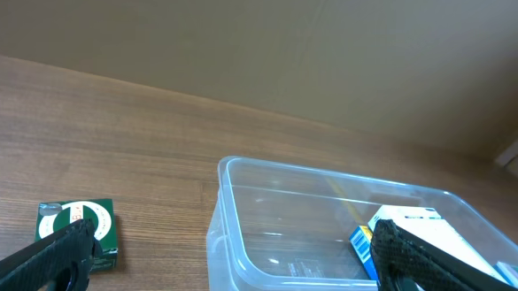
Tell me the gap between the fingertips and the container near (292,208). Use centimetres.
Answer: 24.8 cm
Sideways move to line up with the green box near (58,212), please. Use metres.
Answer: 0.157 m left
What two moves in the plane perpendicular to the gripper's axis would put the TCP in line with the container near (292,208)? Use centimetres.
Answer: 6.6 cm right, then 15.0 cm down
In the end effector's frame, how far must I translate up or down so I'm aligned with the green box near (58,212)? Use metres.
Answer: 0.105 m down
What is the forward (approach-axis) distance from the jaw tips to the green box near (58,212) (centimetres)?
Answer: 12.6 cm
